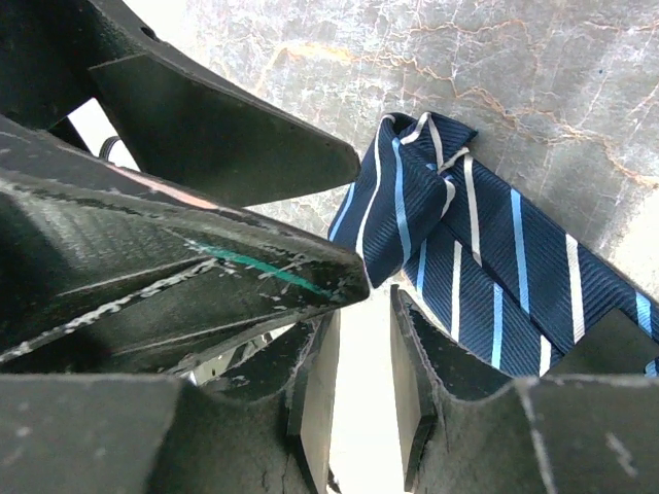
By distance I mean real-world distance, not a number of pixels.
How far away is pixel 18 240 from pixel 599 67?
15.9 cm

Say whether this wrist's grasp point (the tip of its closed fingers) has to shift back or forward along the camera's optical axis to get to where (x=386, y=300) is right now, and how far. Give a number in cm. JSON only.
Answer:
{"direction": "forward", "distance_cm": 5.4}

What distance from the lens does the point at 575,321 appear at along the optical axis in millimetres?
130

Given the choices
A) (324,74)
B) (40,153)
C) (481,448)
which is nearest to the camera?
(481,448)

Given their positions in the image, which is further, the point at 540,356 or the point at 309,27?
the point at 309,27

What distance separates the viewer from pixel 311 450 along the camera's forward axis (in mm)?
80

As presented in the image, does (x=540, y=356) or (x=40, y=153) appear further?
(x=540, y=356)

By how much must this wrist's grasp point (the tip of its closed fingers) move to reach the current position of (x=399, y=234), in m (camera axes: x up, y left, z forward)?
(0.022, -0.012, 0.002)

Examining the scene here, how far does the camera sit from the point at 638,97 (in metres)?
0.12

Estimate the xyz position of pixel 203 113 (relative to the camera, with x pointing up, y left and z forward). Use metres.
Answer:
(0.043, 0.041, 0.149)

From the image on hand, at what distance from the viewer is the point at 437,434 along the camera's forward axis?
55 millimetres

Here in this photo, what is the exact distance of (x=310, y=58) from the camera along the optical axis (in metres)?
0.26

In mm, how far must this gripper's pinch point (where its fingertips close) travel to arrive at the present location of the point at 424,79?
101

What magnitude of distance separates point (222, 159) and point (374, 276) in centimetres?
6.7

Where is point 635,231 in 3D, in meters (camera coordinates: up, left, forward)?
(0.005, -0.088, 0.120)

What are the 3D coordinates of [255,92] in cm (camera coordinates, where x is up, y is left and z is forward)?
(10.8, 5.0, 31.5)

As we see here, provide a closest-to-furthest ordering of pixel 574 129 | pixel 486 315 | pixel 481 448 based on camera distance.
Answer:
pixel 481 448
pixel 574 129
pixel 486 315

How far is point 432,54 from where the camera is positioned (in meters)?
0.18

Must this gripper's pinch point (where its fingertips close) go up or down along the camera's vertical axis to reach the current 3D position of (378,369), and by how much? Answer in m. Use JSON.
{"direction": "down", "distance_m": 0.040}

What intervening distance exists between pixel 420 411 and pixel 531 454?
0.04 m

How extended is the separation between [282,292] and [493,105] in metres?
0.11

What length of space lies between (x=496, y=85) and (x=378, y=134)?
1.84 inches

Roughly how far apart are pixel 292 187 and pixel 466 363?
100mm

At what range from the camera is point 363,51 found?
0.724ft

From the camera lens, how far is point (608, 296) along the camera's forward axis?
12.3cm

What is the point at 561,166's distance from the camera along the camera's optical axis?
0.14m

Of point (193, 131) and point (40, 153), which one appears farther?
point (193, 131)
